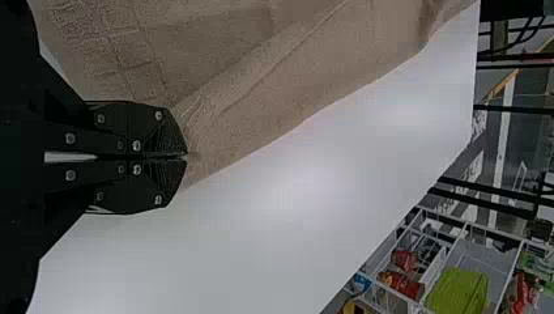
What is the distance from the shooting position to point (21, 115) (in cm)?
9.5

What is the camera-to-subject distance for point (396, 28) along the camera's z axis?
0.487 meters

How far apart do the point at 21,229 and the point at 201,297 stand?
27.8 cm

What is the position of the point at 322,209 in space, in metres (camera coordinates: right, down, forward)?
(0.066, 0.088, 0.460)

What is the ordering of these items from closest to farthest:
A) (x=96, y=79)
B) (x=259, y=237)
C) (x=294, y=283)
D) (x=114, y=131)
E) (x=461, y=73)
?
1. (x=114, y=131)
2. (x=96, y=79)
3. (x=259, y=237)
4. (x=294, y=283)
5. (x=461, y=73)

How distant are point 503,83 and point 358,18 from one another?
500.4 centimetres

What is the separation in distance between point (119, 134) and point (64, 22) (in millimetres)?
123

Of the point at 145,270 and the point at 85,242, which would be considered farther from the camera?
the point at 145,270

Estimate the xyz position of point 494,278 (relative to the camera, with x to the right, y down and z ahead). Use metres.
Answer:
(1.405, 0.804, 1.851)

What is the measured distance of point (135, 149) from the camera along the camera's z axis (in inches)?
6.51

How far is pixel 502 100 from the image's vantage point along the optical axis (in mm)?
4310

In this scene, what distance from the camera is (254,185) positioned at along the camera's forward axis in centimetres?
35.7

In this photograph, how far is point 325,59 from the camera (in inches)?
15.21

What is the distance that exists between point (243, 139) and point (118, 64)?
137 millimetres

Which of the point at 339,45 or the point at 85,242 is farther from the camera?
the point at 339,45

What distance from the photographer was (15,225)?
0.308ft

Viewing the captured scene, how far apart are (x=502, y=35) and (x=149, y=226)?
2.815 meters

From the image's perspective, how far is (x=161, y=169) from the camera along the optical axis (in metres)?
0.182

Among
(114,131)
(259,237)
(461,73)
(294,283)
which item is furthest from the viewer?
(461,73)

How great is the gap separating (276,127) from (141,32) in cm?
17.1

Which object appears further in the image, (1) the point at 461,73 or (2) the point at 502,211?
(2) the point at 502,211

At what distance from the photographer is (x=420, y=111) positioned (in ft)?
2.089

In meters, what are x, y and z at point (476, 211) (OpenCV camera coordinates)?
(3.226, 0.918, 4.653)
